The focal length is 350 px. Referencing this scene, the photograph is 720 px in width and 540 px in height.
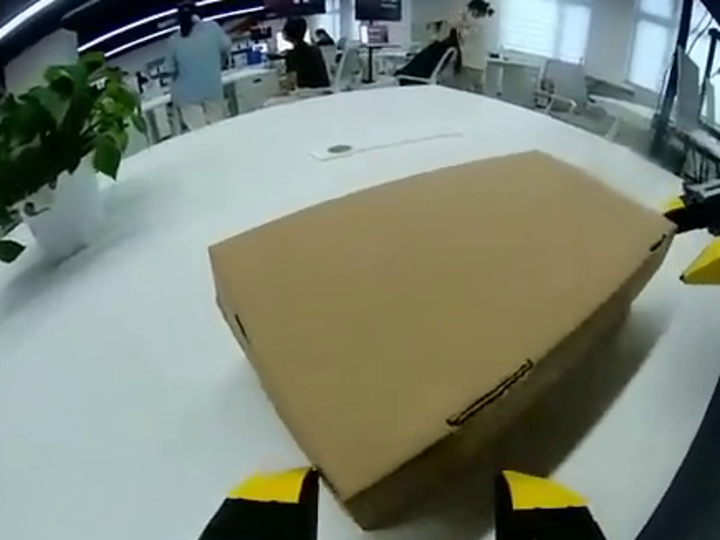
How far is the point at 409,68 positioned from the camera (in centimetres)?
262.1

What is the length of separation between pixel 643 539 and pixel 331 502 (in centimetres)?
18.6

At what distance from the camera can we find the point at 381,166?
49.7 cm

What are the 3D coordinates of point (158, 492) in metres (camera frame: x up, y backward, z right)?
(-0.130, -0.157, -0.133)

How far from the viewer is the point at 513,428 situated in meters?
0.178

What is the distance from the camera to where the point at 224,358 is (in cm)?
24.0

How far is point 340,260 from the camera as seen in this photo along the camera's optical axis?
0.159m

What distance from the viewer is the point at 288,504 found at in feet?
0.261

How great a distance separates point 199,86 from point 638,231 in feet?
9.327

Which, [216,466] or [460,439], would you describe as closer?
[460,439]

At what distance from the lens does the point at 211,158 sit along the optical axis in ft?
2.069

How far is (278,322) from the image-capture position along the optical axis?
0.432 ft

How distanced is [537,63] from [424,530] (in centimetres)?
493.4

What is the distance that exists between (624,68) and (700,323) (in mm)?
4524

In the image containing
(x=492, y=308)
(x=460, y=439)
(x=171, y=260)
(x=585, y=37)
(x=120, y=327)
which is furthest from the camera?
(x=585, y=37)

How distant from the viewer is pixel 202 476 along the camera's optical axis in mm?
168

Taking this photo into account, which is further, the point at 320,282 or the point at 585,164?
the point at 585,164

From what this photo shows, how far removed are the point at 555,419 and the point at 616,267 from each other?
10.2 centimetres

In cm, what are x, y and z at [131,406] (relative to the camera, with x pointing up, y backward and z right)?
(-9.4, -20.8, -17.7)

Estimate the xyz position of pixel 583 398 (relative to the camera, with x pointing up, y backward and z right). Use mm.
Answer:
(-83, -185, 147)

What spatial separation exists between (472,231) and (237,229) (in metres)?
0.295

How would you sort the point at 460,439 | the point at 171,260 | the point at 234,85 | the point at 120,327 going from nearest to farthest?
the point at 460,439, the point at 120,327, the point at 171,260, the point at 234,85
